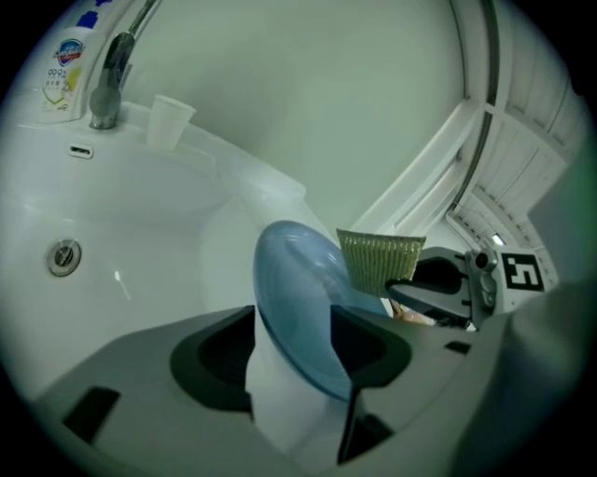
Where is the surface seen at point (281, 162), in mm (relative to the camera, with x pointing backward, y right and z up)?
(-490, -60, 288)

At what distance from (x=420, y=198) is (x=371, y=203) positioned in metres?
1.152

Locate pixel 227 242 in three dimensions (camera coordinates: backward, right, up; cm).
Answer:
(-22.1, -11.7, -0.6)

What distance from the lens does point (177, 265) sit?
0.189 meters

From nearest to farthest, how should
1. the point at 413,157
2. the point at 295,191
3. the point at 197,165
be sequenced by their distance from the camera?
the point at 197,165, the point at 295,191, the point at 413,157

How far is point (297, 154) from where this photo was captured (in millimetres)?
490

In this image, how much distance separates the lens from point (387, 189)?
95.2cm

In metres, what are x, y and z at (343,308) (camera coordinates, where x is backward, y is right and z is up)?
(-0.081, 0.029, -0.044)

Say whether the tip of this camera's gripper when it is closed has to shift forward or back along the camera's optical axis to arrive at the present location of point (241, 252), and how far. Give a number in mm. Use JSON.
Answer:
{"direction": "forward", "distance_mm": 98}

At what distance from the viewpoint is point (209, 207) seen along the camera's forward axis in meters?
0.233

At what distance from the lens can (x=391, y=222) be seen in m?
1.010

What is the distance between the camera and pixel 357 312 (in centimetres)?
7.2

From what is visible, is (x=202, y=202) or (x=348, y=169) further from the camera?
(x=348, y=169)

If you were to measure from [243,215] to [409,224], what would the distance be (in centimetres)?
212.8

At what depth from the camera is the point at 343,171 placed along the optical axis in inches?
25.65

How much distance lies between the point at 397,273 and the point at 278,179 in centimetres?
36.5

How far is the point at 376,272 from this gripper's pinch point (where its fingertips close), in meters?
0.096

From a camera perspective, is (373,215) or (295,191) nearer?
(295,191)

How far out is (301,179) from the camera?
586 millimetres

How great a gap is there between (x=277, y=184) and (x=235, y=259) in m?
0.261

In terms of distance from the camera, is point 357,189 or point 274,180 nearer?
point 274,180

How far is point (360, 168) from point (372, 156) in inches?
3.86

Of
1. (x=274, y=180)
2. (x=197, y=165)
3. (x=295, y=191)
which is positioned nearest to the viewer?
(x=197, y=165)

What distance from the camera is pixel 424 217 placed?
1486 millimetres

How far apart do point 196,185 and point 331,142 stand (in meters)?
0.531

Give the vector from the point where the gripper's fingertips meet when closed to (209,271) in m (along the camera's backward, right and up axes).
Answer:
(-0.101, -0.155, -0.002)

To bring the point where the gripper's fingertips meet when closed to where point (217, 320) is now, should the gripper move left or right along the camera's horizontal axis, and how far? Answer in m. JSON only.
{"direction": "left", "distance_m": 0.052}
